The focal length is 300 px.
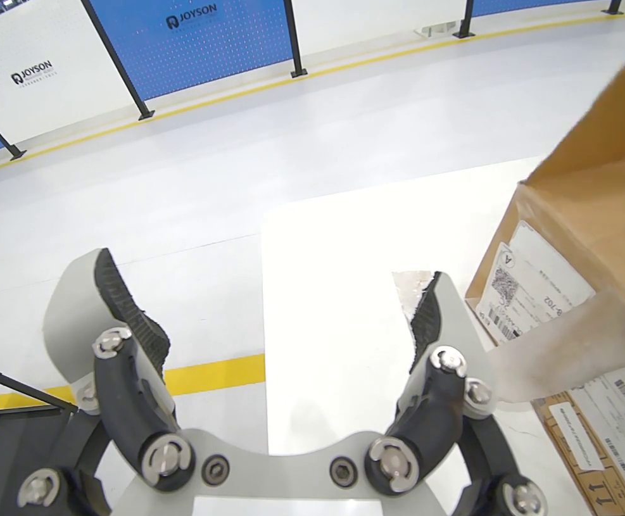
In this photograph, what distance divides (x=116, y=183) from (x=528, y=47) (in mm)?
3125

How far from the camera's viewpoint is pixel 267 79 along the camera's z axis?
8.608ft

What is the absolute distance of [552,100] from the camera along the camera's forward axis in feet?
5.93

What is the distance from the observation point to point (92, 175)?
6.576ft

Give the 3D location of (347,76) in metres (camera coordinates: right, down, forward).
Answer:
(0.280, -1.421, 2.405)

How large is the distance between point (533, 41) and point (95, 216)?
133.67 inches

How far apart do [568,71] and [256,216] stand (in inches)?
87.60

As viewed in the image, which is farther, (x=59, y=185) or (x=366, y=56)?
(x=366, y=56)

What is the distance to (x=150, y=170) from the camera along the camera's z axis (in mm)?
1920

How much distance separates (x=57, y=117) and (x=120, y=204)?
5.522 ft

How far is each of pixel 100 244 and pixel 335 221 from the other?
154.8 cm

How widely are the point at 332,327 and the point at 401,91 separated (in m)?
2.22

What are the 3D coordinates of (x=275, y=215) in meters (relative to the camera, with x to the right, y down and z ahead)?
(-0.060, -0.068, 0.489)

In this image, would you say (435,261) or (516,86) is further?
(516,86)

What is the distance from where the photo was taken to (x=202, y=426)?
2.936 feet

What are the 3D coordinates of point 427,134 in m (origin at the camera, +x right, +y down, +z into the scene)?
(0.635, -0.683, 1.745)

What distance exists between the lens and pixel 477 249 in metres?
0.41

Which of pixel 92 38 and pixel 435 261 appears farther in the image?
pixel 92 38

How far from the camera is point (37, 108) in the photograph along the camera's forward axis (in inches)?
92.20

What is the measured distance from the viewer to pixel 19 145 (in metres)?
2.53

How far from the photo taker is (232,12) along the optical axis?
219.8cm

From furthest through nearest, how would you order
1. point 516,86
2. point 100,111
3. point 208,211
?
1. point 100,111
2. point 516,86
3. point 208,211

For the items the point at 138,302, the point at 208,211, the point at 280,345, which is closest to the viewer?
the point at 280,345
